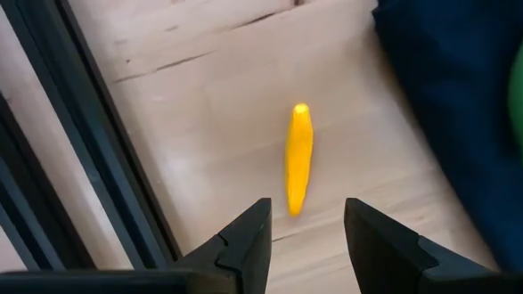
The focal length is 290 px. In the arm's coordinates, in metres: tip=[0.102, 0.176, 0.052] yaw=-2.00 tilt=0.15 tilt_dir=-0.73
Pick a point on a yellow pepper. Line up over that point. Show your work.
Yellow pepper: pixel (299, 138)
Where the gripper would land: (299, 174)
Error right in the picture ≈ 0.000 m
Error up in the picture ≈ 0.021 m
Picture right, in the arm's axes = (cos(yaw), sin(yaw)) = (cos(-2.00), sin(-2.00)) = (-0.416, -0.909)
Picture up, in the arm's axes = (-sin(yaw), cos(yaw)) = (0.909, -0.416)
Move = error right · picture right + error up · picture up = 0.000 · (-0.416, -0.909) + 0.021 · (0.909, -0.416) = (0.019, -0.009) m
New position = tip + move = (0.102, 0.176) + (0.019, -0.009) = (0.121, 0.167) m
Length of the move = √(0.019² + (-0.009)²) = 0.021 m
Already lined up (within 0.02 m)? 0.021 ≥ 0.02, so no
